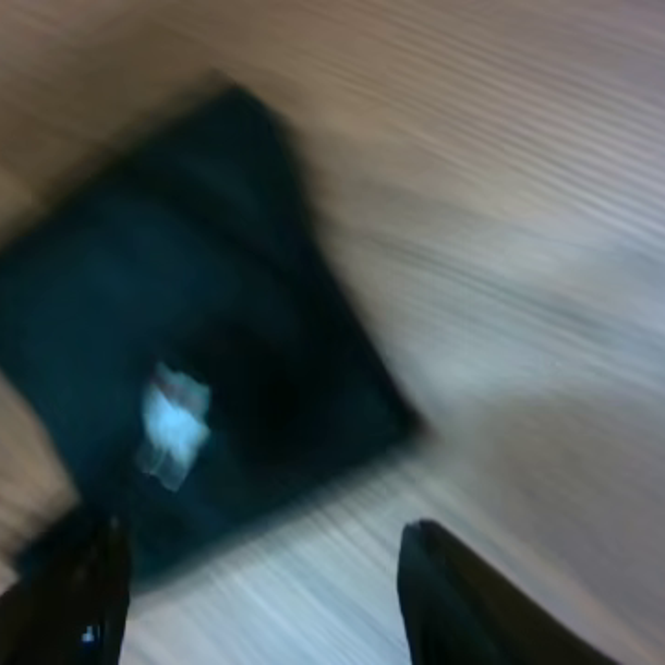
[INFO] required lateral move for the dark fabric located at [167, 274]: left
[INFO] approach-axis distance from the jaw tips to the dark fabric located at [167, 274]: 209mm
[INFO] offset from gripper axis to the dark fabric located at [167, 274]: 48mm to the left / 27mm down
